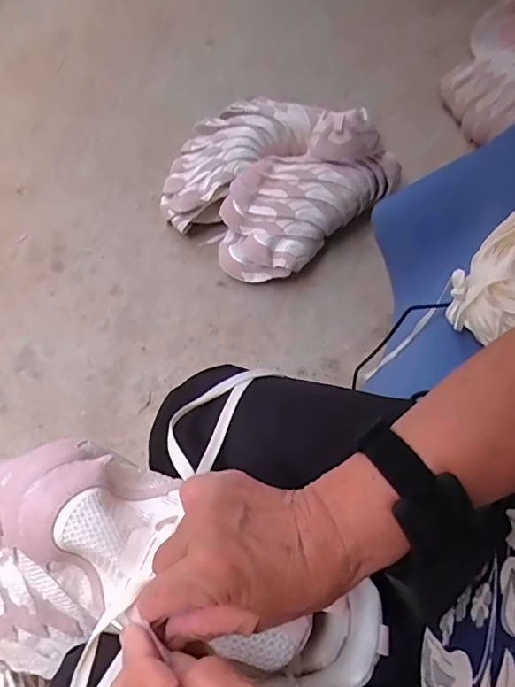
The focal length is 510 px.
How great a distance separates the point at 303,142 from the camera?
3.436ft

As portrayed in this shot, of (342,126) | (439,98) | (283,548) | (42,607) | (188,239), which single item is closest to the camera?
(283,548)

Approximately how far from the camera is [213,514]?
9.84 inches

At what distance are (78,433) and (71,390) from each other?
0.085m

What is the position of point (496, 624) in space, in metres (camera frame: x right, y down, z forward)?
(0.127, 0.149, 0.272)

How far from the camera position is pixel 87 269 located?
1.018 meters

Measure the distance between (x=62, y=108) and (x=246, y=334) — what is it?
813 millimetres

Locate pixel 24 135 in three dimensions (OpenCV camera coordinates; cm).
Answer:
(-56.6, -50.4, 124.6)

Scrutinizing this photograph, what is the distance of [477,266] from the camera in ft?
1.870

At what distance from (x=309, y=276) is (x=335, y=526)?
2.433ft

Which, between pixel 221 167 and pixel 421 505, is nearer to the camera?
pixel 421 505

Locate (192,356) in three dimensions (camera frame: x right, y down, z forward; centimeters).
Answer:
(-11.3, 2.2, 89.3)

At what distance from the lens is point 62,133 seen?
1.239m

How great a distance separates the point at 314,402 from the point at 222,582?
0.193 meters

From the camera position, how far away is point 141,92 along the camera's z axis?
4.096ft

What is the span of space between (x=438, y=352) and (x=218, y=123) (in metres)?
0.678

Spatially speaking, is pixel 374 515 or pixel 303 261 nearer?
pixel 374 515

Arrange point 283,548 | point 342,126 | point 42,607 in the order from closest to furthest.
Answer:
point 283,548, point 42,607, point 342,126

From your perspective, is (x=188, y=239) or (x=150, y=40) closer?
(x=188, y=239)

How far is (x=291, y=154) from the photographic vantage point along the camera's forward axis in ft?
3.408

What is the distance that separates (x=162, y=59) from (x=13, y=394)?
930 mm

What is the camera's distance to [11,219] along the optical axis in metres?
1.107

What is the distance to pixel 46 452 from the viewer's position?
349 mm
